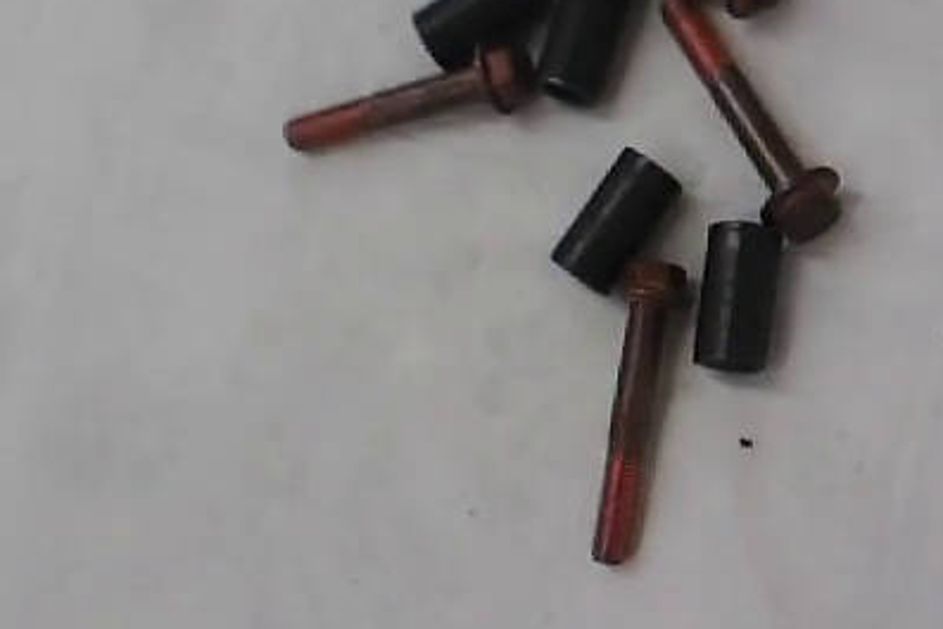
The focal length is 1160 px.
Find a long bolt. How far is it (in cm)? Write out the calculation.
Position in the image: (659, 283)
Endpoints: (610, 562), (660, 263)
Size in pixels = sqrt((660 - 610)^2 + (562 - 263)^2) = 303 px
Real size ≈ 7.3 cm
Distance from the camera = focal length * real size / size in pixels = 1160 * 7.3 / 303 = 27.9 cm
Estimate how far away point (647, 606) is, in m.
0.284
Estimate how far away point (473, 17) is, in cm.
30.3
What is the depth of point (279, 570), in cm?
31.7
